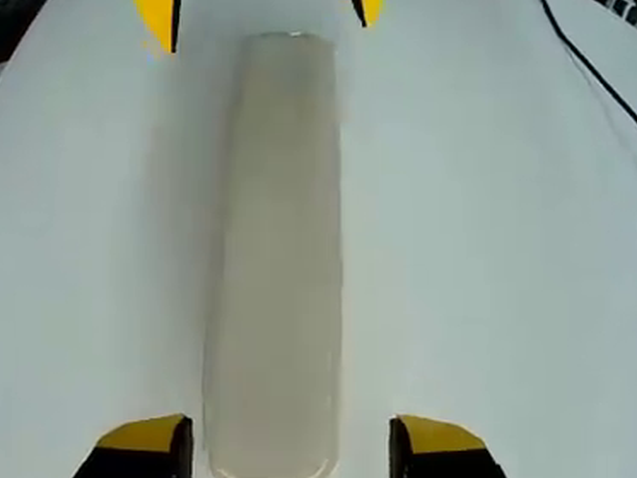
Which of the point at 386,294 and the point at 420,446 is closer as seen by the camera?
the point at 420,446

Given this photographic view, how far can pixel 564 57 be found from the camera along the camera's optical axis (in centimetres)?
28.2

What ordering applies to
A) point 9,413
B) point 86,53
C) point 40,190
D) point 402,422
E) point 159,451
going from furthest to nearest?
1. point 86,53
2. point 40,190
3. point 9,413
4. point 402,422
5. point 159,451

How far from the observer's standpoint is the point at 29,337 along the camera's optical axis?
14.4 centimetres

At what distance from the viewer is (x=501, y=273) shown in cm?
18.9

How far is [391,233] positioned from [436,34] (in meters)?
0.186

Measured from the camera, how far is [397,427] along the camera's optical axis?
0.310 ft

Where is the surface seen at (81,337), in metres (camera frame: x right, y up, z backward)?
(-0.120, -0.049, -0.149)

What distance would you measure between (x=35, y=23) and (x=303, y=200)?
12.97 inches

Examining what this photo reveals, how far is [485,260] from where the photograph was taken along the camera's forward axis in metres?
0.190

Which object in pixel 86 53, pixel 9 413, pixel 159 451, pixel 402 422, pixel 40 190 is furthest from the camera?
pixel 86 53

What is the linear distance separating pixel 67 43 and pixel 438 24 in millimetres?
310

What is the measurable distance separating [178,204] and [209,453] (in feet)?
0.413

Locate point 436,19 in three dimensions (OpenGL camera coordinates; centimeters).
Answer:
(10.5, 19.1, -25.9)

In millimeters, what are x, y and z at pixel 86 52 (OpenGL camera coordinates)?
(-176, 150, -209)

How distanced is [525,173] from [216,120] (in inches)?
7.99

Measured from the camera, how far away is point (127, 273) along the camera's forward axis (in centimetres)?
16.3

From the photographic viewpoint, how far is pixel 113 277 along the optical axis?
0.530 feet

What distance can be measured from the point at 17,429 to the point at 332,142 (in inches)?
9.70

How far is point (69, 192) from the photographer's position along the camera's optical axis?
173 millimetres

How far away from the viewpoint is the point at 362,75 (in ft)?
0.728

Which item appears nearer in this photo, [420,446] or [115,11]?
[420,446]

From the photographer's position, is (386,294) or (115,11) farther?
(115,11)
